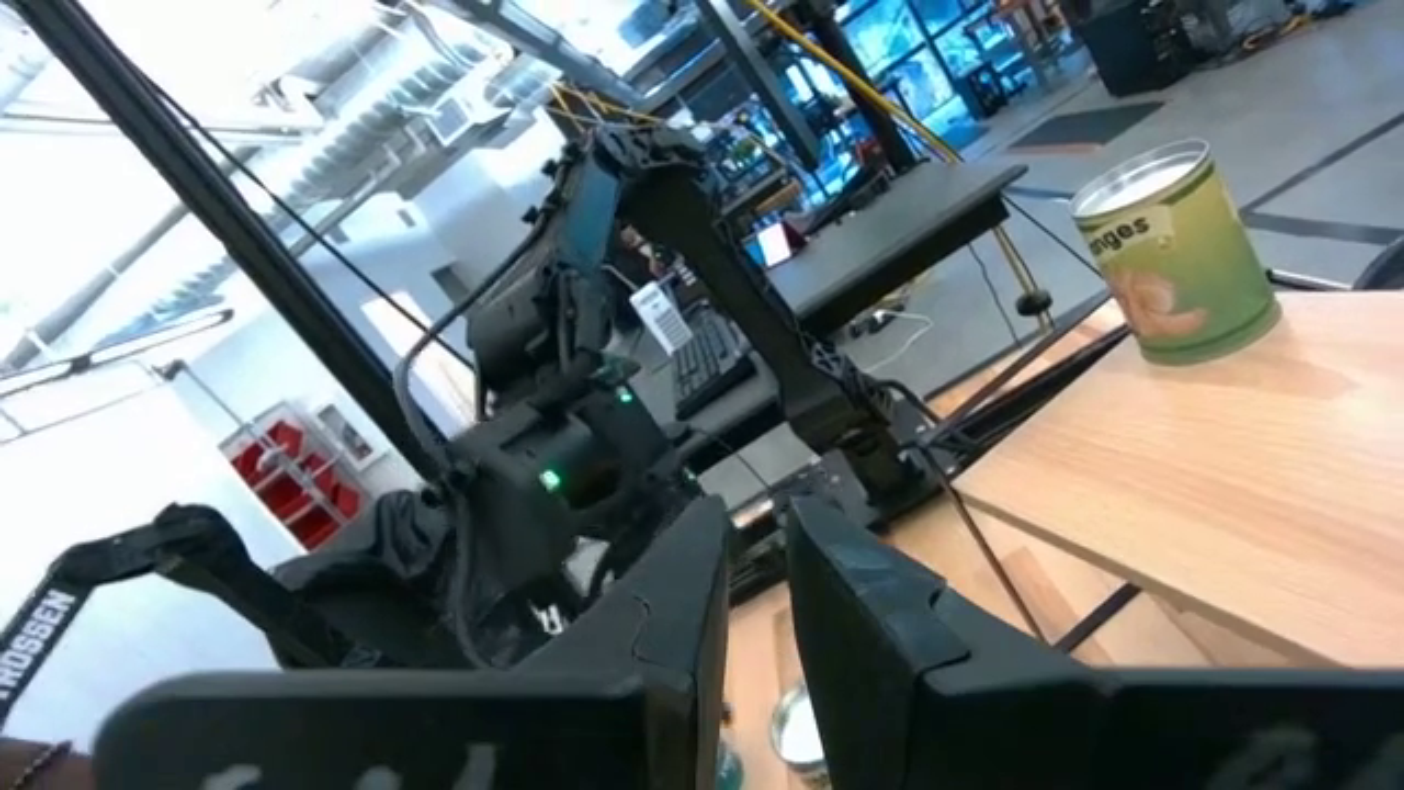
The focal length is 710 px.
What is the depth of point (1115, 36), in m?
4.23
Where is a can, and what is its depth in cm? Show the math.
Pixel: (1157, 220)
Edges: (1131, 161), (1219, 355)
Span in pixels = sqrt((1219 - 1131)**2 + (355 - 161)**2) = 213 px
Physical span ~ 11.5 cm
Depth = focal length * physical span / span in pixels = 710 * 11.5 / 213 = 38.3 cm
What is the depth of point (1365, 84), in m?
2.76
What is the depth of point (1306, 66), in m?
3.23
